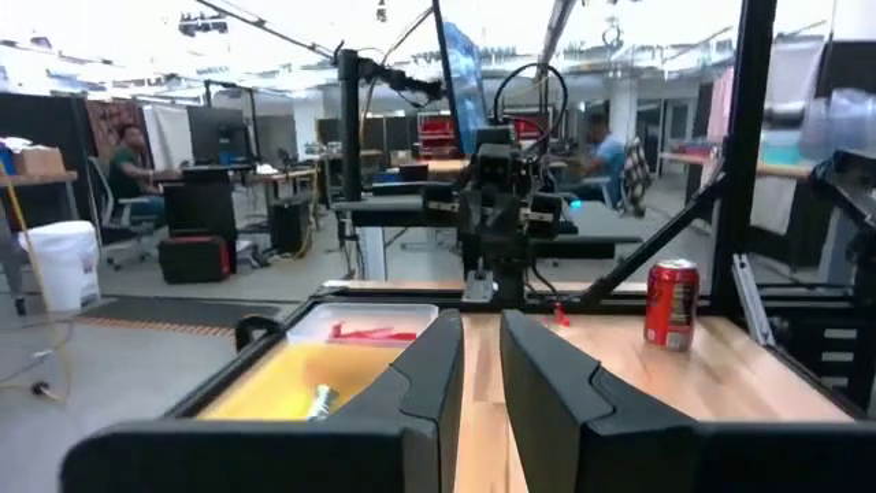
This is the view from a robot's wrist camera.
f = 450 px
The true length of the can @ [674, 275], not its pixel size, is 4.9 inches.
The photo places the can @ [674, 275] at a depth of 23.6 inches.
